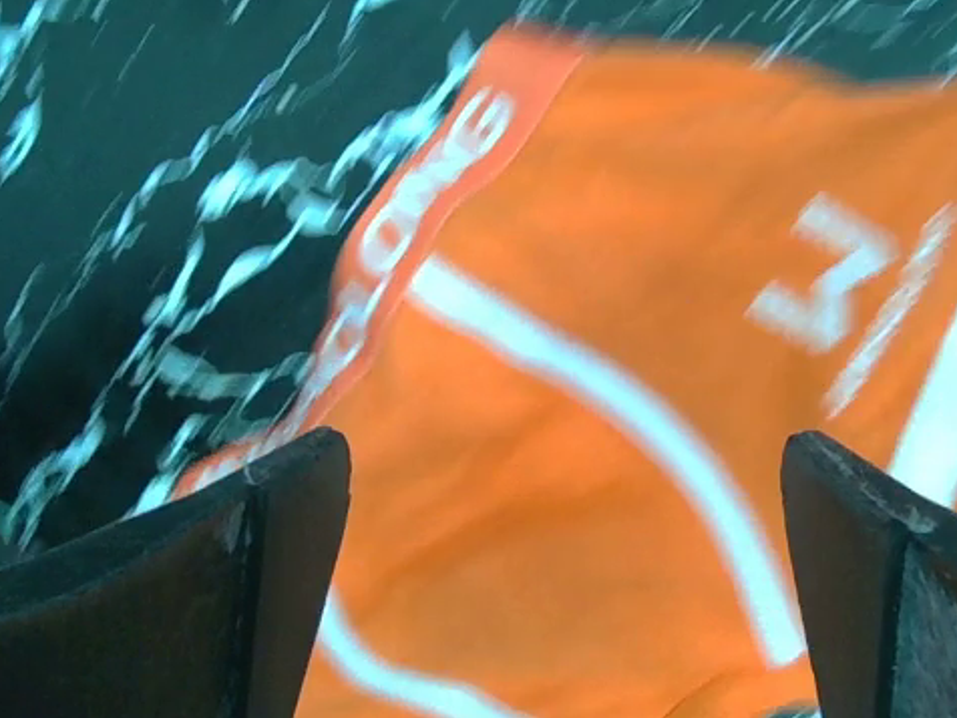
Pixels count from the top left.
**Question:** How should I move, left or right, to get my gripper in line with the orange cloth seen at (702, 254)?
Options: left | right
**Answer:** right

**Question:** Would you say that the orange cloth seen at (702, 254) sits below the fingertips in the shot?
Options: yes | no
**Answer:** no

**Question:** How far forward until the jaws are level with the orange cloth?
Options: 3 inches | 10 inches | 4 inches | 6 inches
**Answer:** 4 inches

